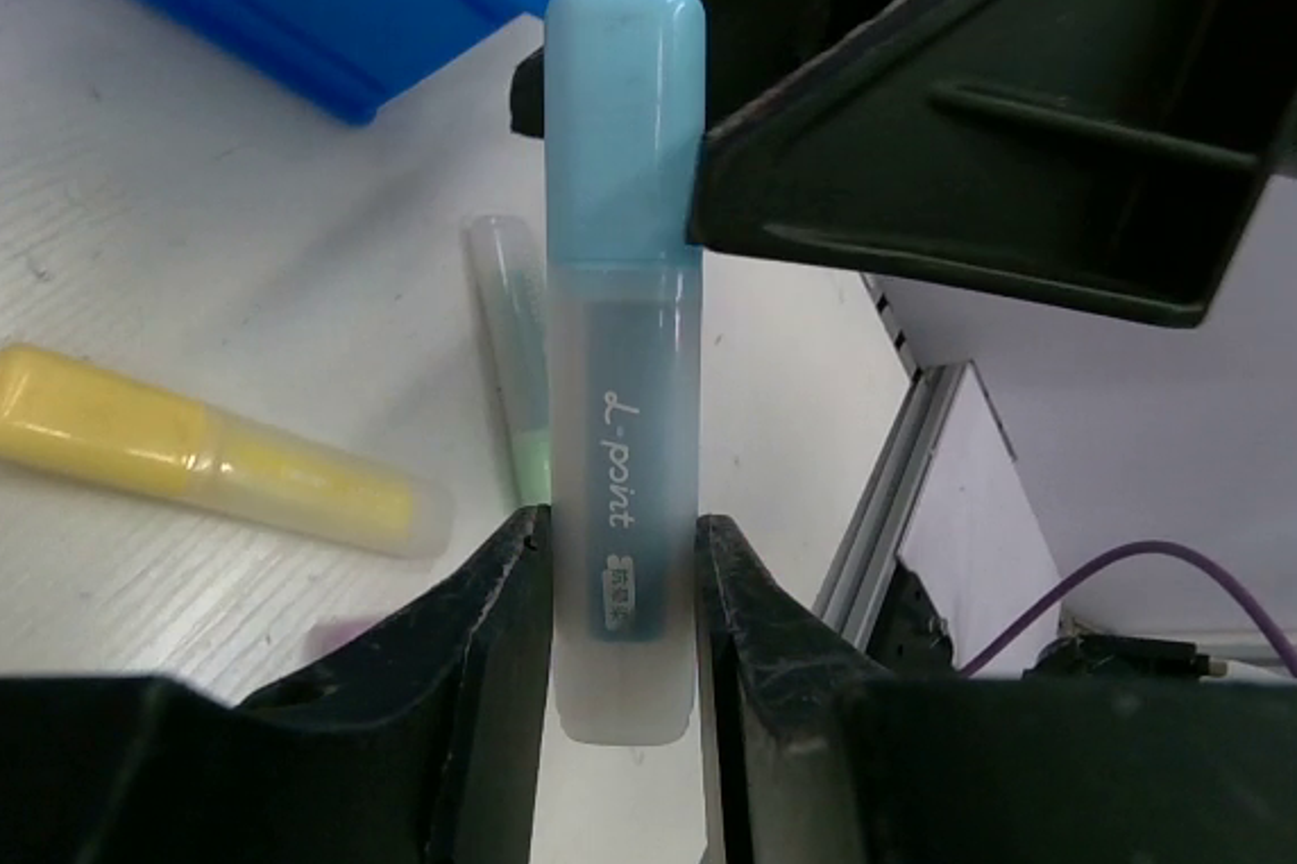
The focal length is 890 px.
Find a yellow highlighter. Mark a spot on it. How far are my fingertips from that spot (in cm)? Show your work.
Where the fingertips would meet: pixel (626, 533), depth ≈ 14.9 cm
Yellow highlighter: pixel (57, 413), depth ≈ 18.2 cm
Forward = object depth - fingertip depth = 18.2 - 14.9 = 3.3 cm
Right of the fingertips ≈ -11.8 cm
Down from the fingertips ≈ -2.1 cm
Distance = √(forward² + right² + down²) = √(3.3² + (-11.8)² + (-2.1)²) = 12.4 cm
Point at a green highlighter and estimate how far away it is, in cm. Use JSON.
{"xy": [502, 243], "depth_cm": 29.1}
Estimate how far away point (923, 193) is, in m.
0.119
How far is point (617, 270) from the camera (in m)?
0.131
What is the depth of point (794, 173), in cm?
11.2
